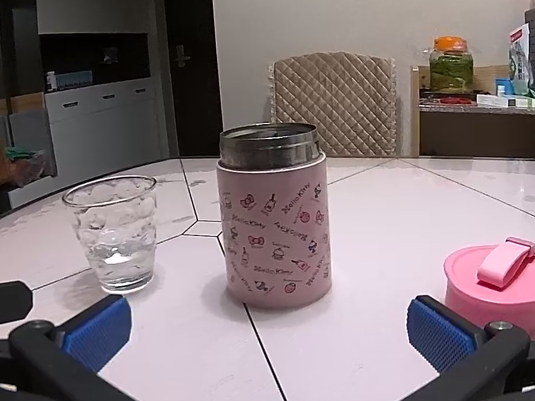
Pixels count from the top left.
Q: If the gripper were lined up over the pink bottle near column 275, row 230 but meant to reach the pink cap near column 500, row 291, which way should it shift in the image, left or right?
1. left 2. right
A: 2
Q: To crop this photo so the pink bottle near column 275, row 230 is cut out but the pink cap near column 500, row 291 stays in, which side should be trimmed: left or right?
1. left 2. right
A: 1
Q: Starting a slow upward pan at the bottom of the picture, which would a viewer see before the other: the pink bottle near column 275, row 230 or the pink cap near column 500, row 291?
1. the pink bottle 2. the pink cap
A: 2
